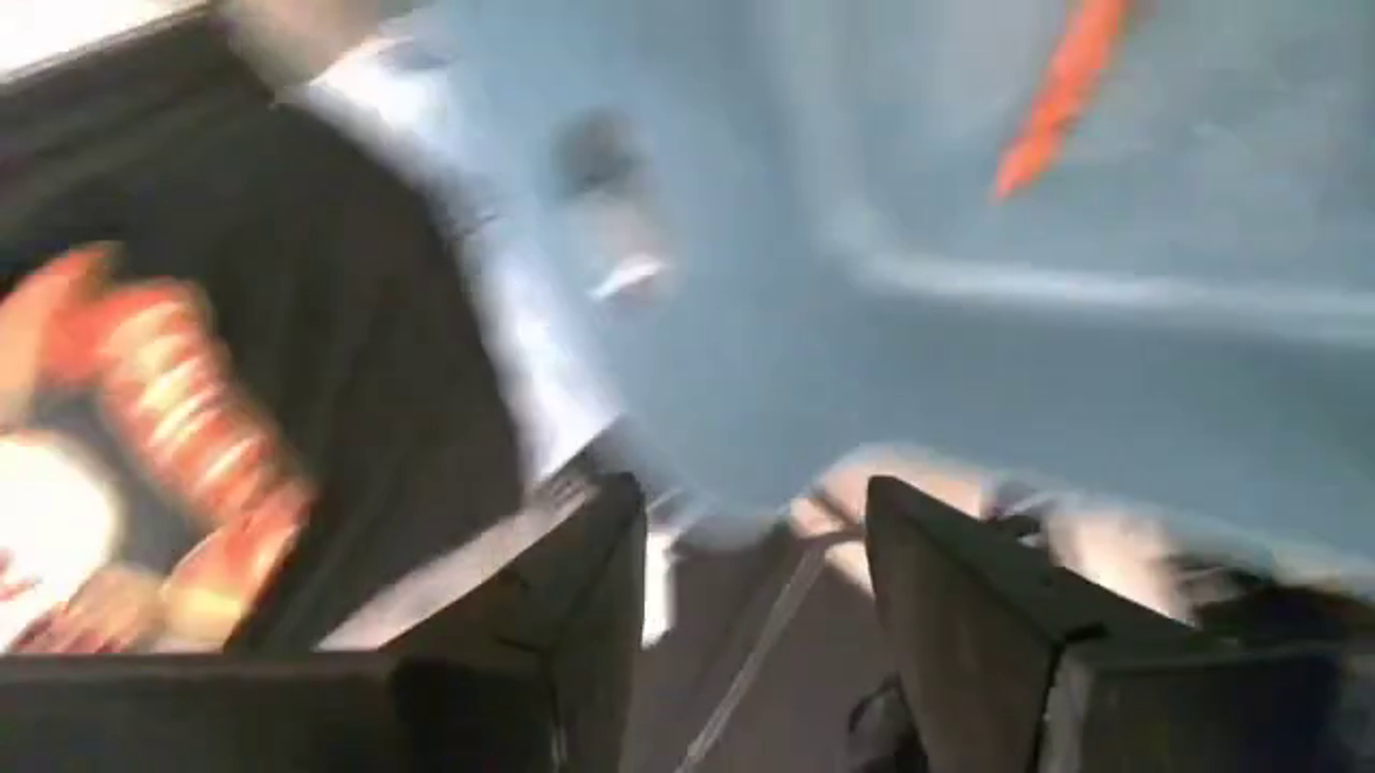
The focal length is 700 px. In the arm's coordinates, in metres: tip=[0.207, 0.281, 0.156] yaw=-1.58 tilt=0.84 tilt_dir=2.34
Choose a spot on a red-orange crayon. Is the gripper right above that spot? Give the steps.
Red-orange crayon: pixel (1058, 97)
Spot straight below the gripper: (1109, 96)
Error right in the picture ≈ -0.012 m
Error up in the picture ≈ -0.004 m
Picture right, in the arm's axes = (cos(yaw), sin(yaw)) = (cos(-1.58), sin(-1.58)) = (-0.009, -1.000)
Picture up, in the arm's axes = (-sin(yaw), cos(yaw)) = (1.000, -0.009)
Move = error right · picture right + error up · picture up = -0.012 · (-0.009, -1.000) + (-0.004) · (1.000, -0.009) = (-0.004, 0.012) m
New position = tip + move = (0.207, 0.281) + (-0.004, 0.012) = (0.203, 0.293) m
Length of the move = √((-0.004)² + 0.012²) = 0.013 m
Lined up (within 0.02 m)? 0.013 < 0.02, so yes
